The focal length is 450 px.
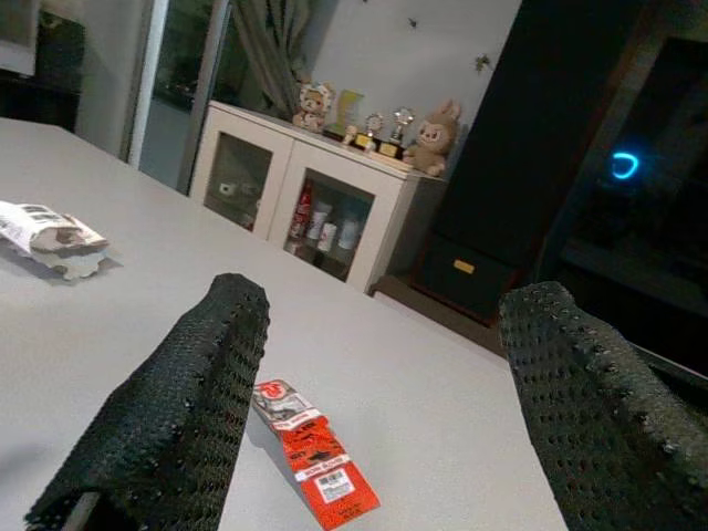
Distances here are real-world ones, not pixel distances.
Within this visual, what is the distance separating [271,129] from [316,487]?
1134 mm

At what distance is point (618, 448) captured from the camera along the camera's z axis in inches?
2.41

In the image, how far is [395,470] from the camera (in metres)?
0.386

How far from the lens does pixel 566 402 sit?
74 millimetres

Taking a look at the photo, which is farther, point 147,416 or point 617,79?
point 617,79

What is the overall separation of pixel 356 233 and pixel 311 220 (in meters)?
0.155

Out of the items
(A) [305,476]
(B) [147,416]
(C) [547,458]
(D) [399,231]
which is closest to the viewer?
(B) [147,416]

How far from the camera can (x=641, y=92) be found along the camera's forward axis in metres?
0.976

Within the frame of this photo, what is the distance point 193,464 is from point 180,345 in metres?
0.017

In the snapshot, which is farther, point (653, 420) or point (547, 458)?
point (547, 458)

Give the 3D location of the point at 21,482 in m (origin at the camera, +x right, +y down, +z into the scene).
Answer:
(-0.203, 0.136, 0.275)

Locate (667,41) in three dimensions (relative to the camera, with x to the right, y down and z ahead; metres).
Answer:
(0.671, -0.468, 0.947)

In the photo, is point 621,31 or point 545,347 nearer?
point 545,347

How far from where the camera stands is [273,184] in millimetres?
1320

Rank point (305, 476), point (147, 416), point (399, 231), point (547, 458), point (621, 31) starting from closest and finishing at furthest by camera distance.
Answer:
point (147, 416) → point (547, 458) → point (305, 476) → point (621, 31) → point (399, 231)

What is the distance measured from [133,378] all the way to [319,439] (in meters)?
0.336

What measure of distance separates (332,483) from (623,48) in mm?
971

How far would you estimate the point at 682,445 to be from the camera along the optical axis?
0.177 feet

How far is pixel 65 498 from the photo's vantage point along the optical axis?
0.164ft

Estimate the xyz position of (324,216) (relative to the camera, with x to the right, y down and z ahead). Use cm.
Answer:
(-8.3, -13.3, 133.0)

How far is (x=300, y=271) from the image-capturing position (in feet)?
2.506

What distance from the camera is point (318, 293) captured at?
2.297 feet

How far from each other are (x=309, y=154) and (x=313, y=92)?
363mm
